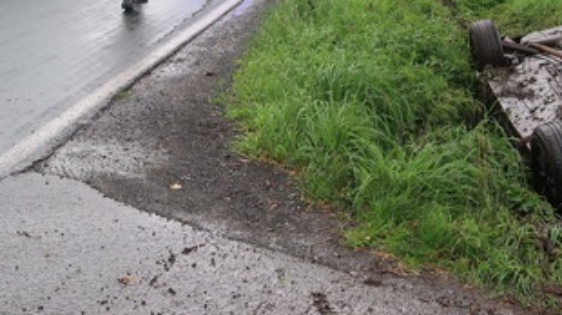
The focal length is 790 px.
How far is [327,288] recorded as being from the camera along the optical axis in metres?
3.51

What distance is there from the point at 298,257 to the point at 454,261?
2.49 feet

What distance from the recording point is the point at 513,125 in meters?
5.54

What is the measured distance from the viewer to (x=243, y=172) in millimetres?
4876

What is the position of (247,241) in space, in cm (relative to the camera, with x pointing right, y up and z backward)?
(-16, -42, -396)

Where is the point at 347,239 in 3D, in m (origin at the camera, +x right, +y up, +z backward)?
(0.34, -0.42, -3.98)

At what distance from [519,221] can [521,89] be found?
2027 mm

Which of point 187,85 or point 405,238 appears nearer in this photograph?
point 405,238

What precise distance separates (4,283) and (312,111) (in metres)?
2.39

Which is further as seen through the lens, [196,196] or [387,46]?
[387,46]

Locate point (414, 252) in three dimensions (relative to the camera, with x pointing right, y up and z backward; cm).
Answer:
(66, -47, -386)

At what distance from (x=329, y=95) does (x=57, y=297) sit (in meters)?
2.73

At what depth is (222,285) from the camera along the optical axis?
353 cm

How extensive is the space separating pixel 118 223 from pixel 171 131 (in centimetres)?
153

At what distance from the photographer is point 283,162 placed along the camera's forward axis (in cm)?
501

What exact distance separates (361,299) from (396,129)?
233 cm

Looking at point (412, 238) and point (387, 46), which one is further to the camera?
point (387, 46)

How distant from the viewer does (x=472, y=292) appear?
352cm

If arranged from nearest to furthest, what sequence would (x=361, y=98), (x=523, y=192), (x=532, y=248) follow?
(x=532, y=248) < (x=523, y=192) < (x=361, y=98)

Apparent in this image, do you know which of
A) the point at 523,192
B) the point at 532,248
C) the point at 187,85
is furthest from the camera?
the point at 187,85

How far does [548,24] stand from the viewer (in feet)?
33.3

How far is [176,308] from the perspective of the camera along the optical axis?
3.34m

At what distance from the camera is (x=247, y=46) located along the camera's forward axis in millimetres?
8095
